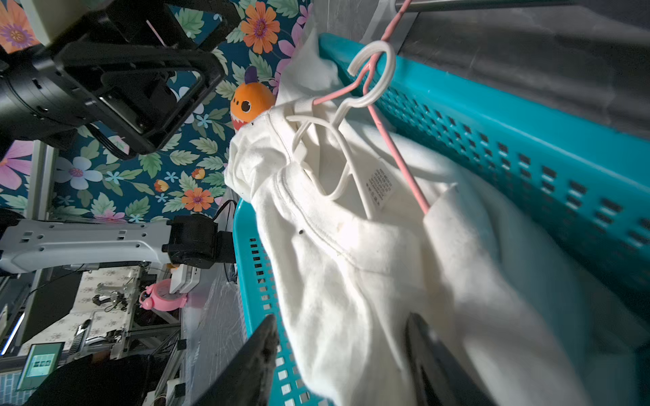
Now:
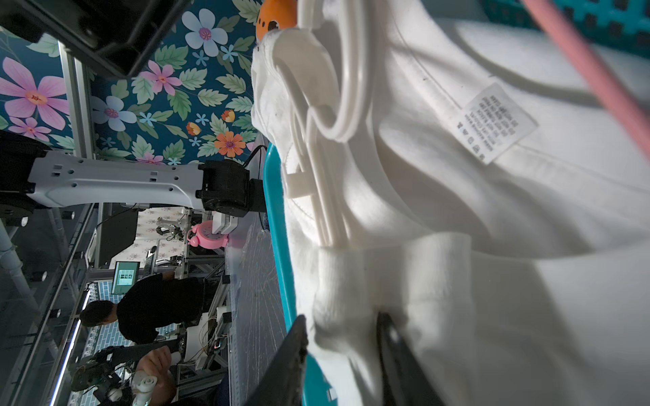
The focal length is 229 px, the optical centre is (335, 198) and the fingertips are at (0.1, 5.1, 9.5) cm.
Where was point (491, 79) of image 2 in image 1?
[380, 159]
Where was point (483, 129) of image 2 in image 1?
[377, 187]
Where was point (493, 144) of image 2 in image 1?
[382, 196]
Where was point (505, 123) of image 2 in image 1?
[386, 184]
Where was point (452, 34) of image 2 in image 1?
[360, 132]
